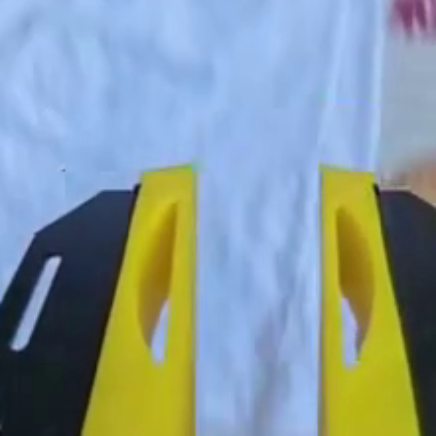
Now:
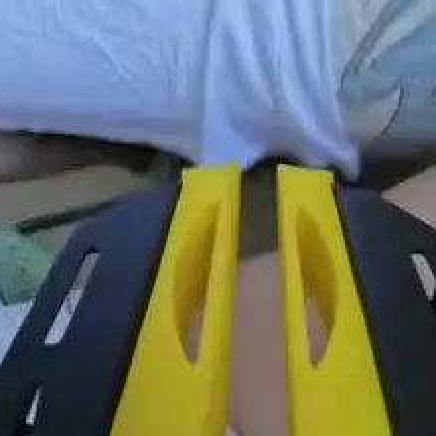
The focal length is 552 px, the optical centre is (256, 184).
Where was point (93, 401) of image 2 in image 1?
on the gripper
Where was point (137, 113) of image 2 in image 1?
out of view
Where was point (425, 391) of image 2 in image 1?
on the gripper
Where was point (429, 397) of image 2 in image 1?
on the gripper
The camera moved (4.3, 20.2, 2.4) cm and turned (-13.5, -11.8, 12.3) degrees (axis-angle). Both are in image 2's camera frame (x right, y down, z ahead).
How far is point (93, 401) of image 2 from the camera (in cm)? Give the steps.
Same point in image 1: it moves with the camera, so can't triangulate
Depth: about 7.0 cm
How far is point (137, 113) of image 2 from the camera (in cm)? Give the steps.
Same point in image 1: out of view, so can't triangulate
Depth: about 36.1 cm
